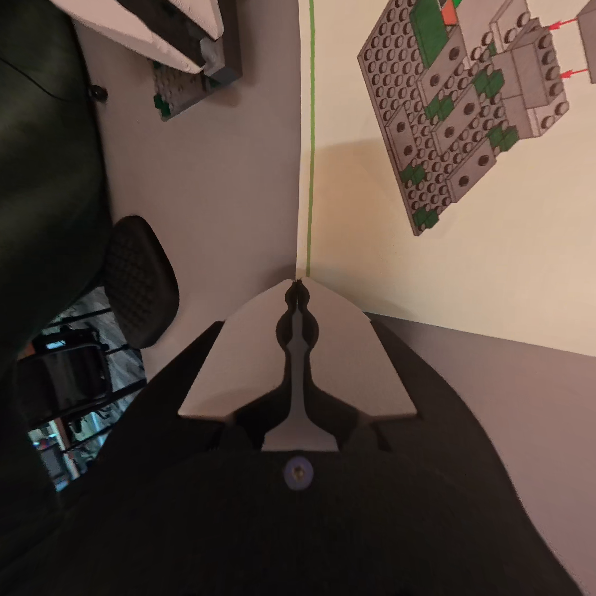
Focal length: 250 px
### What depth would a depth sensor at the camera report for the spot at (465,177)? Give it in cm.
I'd estimate 9.9 centimeters.

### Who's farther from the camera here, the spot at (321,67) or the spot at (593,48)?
The spot at (321,67).

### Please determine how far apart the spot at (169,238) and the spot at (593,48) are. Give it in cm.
About 27.8 centimeters, straight-line.

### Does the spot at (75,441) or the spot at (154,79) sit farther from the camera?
The spot at (75,441) is more distant.

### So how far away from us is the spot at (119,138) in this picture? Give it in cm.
Roughly 25.9 centimeters from the viewpoint.

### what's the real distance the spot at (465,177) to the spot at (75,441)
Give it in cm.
Best guess: 283.5 centimeters.

